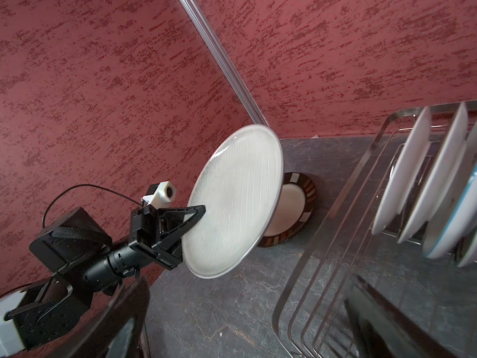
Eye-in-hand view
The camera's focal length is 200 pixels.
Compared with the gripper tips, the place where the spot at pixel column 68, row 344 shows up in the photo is lower.
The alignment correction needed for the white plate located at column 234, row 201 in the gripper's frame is 1.6 cm left and 6.7 cm down.
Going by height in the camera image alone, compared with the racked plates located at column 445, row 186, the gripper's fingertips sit lower.
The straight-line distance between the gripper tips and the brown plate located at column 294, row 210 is 40.7 cm.
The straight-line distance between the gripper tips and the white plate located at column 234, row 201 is 18.5 cm.
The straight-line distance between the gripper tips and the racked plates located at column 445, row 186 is 25.0 cm.
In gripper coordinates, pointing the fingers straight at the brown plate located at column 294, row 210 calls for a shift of 11.8 cm right and 19.8 cm down.
